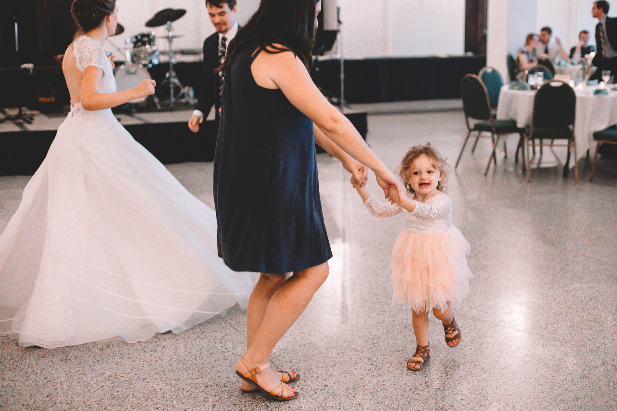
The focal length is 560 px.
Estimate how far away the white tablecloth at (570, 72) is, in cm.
700.0
